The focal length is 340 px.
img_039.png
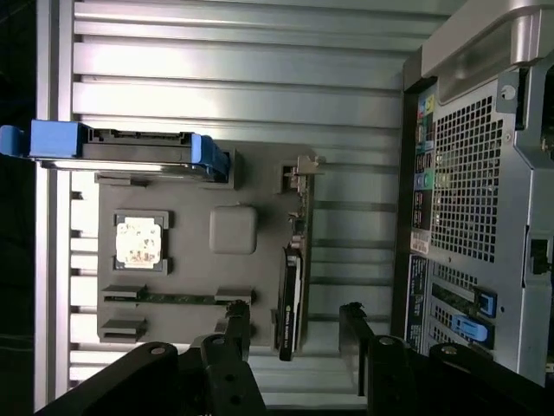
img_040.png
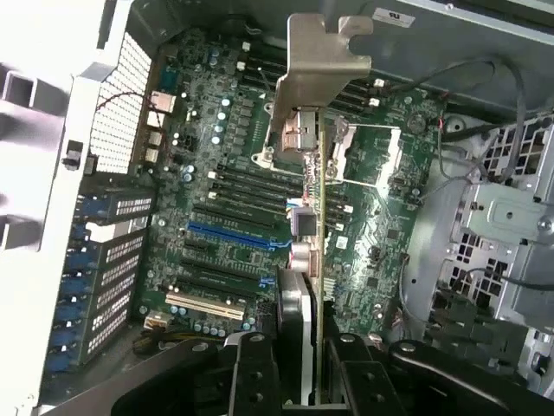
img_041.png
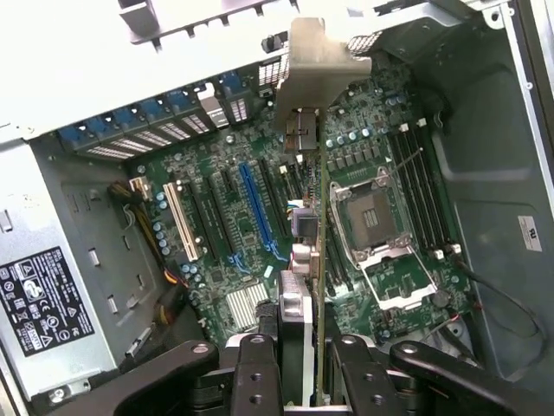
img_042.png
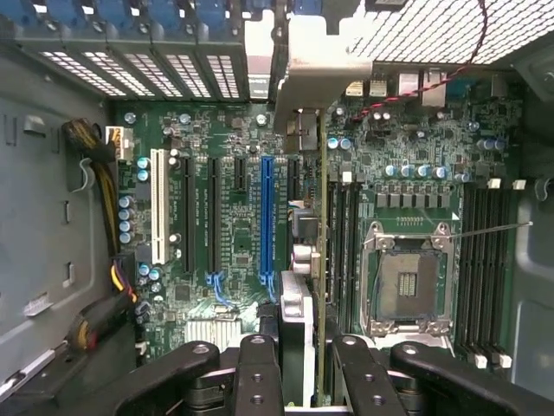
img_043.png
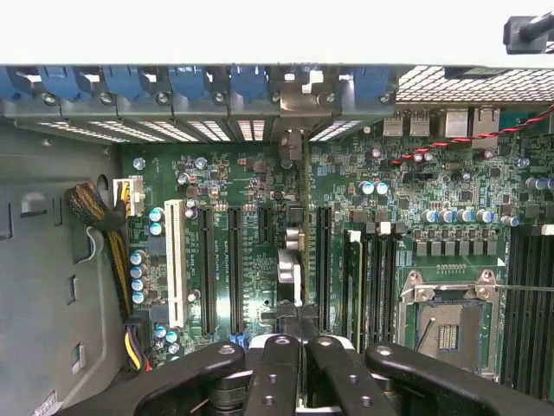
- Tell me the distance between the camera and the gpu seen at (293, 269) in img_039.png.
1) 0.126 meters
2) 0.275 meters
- 2)
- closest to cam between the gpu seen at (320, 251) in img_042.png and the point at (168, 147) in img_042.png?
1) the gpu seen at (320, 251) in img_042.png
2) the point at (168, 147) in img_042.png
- 1)
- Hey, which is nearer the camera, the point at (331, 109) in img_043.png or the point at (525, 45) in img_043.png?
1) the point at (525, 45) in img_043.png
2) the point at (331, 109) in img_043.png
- 1)
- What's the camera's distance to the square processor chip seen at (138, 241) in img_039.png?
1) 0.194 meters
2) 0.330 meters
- 2)
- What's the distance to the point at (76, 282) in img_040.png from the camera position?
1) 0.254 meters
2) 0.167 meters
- 1)
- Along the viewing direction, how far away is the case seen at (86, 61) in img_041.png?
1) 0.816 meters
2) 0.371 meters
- 2)
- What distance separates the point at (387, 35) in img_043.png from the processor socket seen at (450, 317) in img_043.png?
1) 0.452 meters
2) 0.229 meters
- 2)
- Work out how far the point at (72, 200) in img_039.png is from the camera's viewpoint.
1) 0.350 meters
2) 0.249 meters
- 1)
